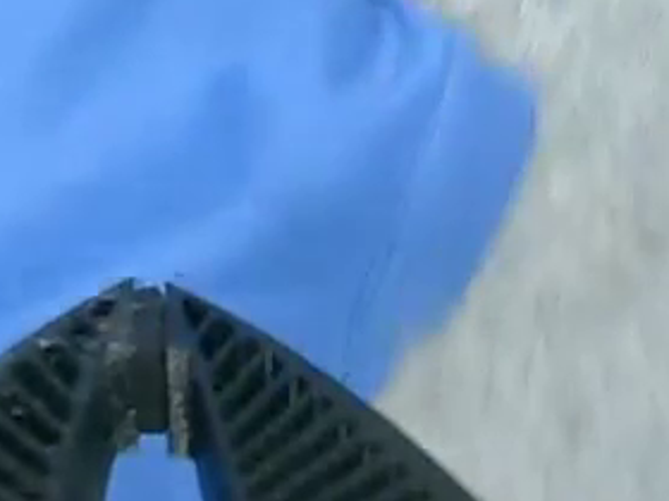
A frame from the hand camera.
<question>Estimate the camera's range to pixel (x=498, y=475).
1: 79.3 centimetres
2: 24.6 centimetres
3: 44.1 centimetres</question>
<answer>2</answer>
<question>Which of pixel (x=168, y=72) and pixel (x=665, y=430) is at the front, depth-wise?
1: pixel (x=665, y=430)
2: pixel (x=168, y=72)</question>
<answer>2</answer>
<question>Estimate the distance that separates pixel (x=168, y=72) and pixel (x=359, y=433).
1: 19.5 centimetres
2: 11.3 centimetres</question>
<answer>2</answer>
